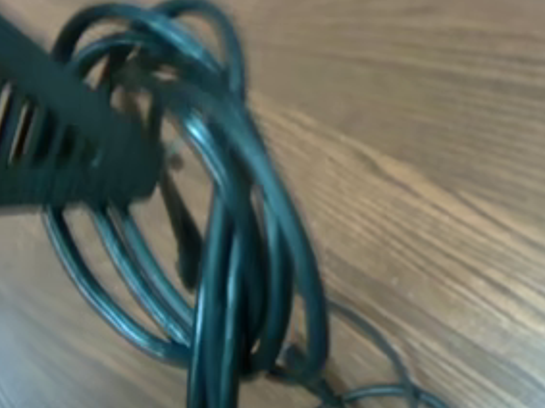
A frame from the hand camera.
Operator: How far off is the spot at pixel (8,403) from whoever took this picture? (in cm)
Robot: 44.0
Operator: What distance is the spot at pixel (341,166) from the camera at? (in cm)
Robot: 41.6
Operator: How far off is the spot at pixel (361,387) from whoever took this picture? (in cm)
Robot: 32.6
